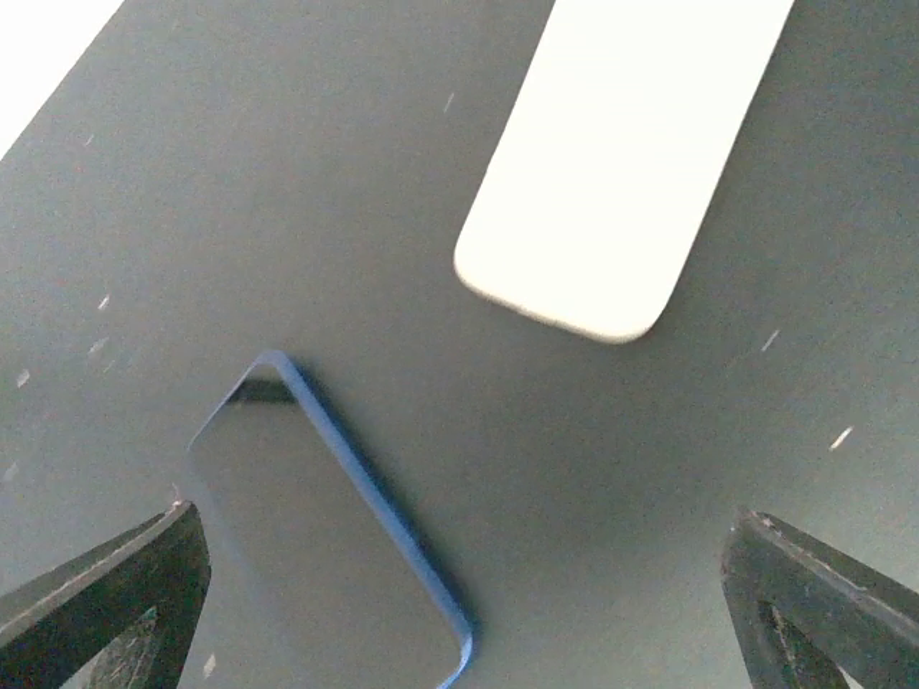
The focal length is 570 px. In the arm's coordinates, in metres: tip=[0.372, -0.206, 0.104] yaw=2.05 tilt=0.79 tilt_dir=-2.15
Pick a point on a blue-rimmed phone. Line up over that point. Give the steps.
Blue-rimmed phone: at (323, 553)
Where the gripper would land: (599, 512)
Gap right in the picture ≈ -0.111 m
Gap up in the picture ≈ -0.020 m
Picture right, in the arm's axes = (cos(yaw), sin(yaw)) = (cos(2.05), sin(2.05)) = (-0.461, 0.887)
Picture up, in the arm's axes = (-sin(yaw), cos(yaw)) = (-0.887, -0.461)
Move = gap right × picture right + gap up × picture up = -0.111 × (-0.461, 0.887) + (-0.020) × (-0.887, -0.461) = (0.069, -0.089) m
Target = tip + move = (0.372, -0.206) + (0.069, -0.089) = (0.441, -0.295) m
Length of the move = √(0.069² + (-0.089)²) = 0.113 m
Lined up before moving (within 0.02 m)? 0.113 ≥ 0.02, so no
